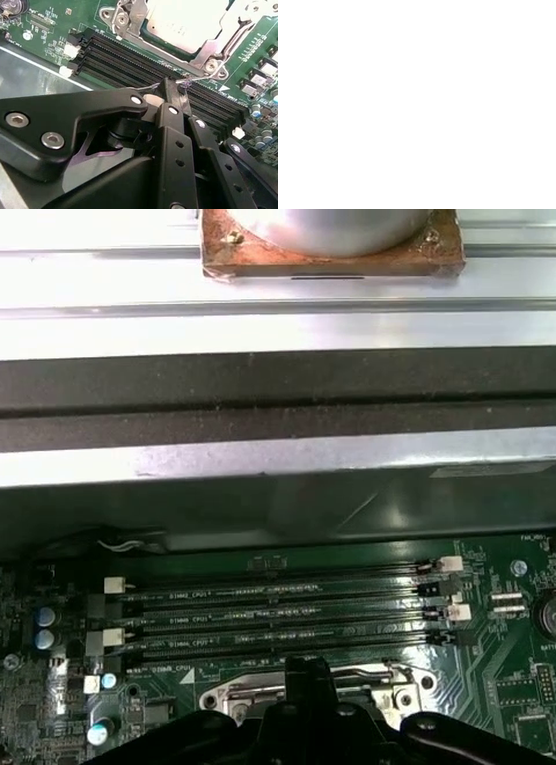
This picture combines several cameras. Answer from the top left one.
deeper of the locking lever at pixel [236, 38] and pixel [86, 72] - pixel [86, 72]
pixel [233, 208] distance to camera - 7.3 cm
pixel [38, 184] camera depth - 7.0 cm
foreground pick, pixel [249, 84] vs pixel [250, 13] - pixel [250, 13]
